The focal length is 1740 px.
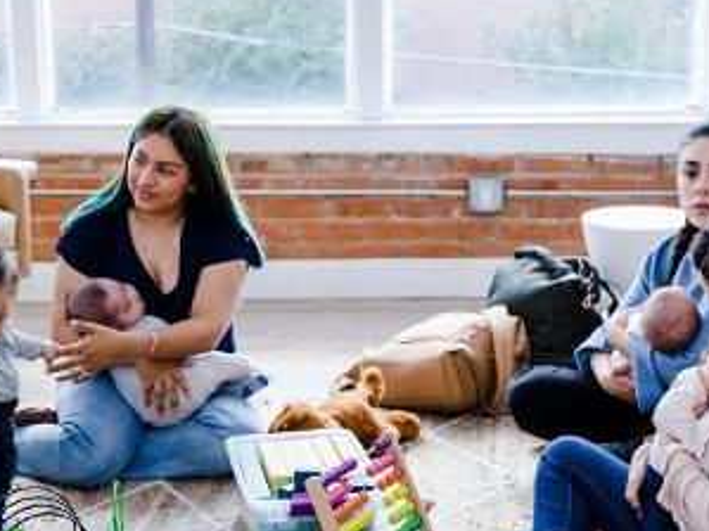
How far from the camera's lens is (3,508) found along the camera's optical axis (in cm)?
373

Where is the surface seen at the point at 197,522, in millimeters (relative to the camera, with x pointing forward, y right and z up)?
(3999, -363, -597)

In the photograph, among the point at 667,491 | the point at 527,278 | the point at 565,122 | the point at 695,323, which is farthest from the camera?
the point at 565,122

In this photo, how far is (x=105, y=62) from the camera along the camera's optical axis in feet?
20.8

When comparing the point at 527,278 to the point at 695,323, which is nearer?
the point at 695,323

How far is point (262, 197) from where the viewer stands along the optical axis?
20.5 feet

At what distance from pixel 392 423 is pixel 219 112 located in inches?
83.1

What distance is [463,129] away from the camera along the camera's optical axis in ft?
20.2

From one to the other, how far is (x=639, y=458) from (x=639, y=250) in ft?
7.02

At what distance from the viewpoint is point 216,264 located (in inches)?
166

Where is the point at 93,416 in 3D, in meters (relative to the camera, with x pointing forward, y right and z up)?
(4.23, -0.64, -0.37)

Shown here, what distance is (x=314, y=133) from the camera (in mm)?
6173

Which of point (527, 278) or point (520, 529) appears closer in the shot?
point (520, 529)

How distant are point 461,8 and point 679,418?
3370 millimetres

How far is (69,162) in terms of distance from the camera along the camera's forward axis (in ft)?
20.4

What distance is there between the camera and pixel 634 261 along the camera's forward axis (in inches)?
211

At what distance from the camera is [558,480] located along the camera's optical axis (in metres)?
3.44

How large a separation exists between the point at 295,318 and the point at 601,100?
4.48 ft

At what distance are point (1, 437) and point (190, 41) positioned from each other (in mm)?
2861

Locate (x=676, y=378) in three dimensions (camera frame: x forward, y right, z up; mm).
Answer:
(3400, 627, -220)

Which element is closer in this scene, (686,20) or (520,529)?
(520,529)

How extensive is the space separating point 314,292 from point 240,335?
0.59m

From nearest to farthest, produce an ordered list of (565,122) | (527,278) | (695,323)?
(695,323), (527,278), (565,122)
